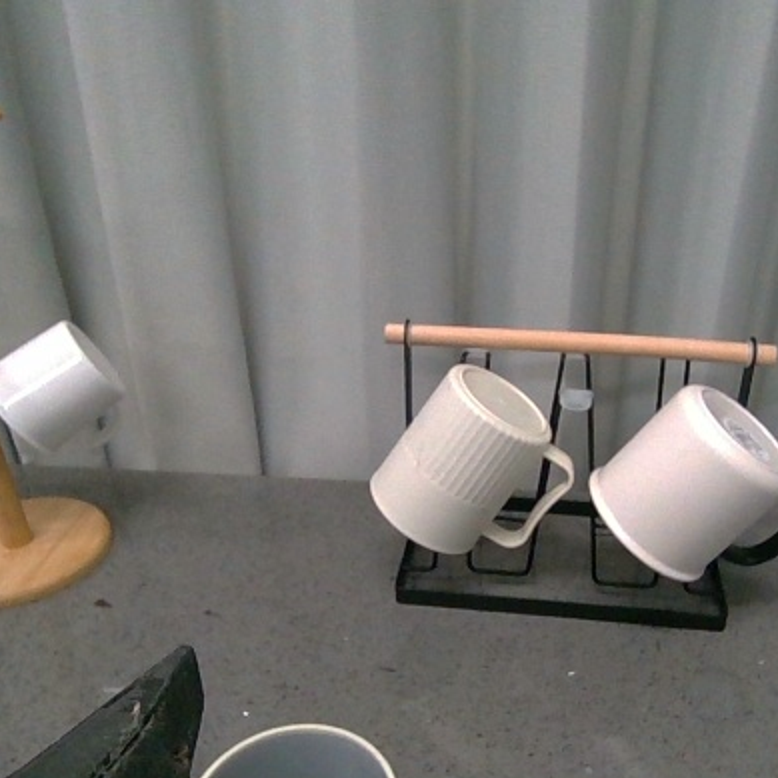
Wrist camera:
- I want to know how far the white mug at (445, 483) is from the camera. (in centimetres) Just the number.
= 48.0
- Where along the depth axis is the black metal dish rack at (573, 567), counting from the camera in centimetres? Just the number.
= 58.4
